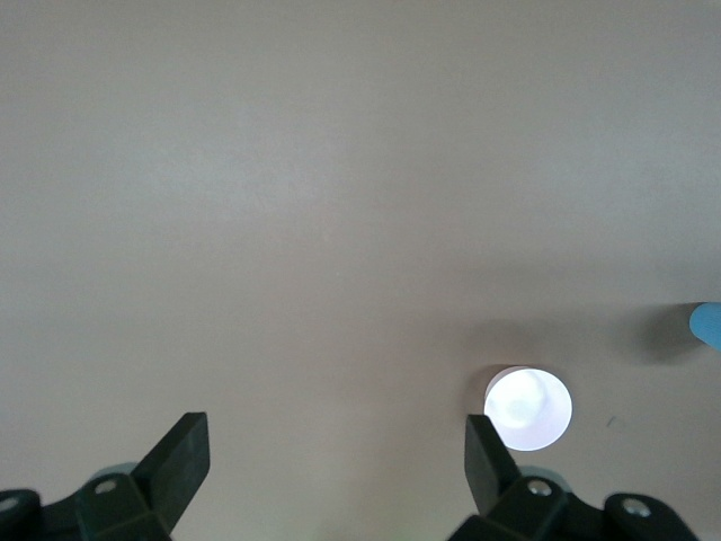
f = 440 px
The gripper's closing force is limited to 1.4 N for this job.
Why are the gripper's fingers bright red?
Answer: The gripper's fingers are black, not bright red.
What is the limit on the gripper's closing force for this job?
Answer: The gripper's closing force is limited to 1.4 N.
please estimate depth for the spot at pixel x=247, y=330
Answer in mm.
Answer: roughly 639 millimetres
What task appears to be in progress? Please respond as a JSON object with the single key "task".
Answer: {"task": "positioning a gripper near a white round object, possibly to grasp it"}
The spot at pixel x=516, y=139 — depth? Answer in mm.
Answer: roughly 586 millimetres
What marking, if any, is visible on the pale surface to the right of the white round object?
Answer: A small, faint dark mark
Where along the depth axis is the spot at pixel x=214, y=312, counting from the camera? Answer in mm.
Answer: roughly 637 millimetres
Find the distance between the spot located at x=528, y=408 and the camera. Answer in mm.
Answer: roughly 633 millimetres
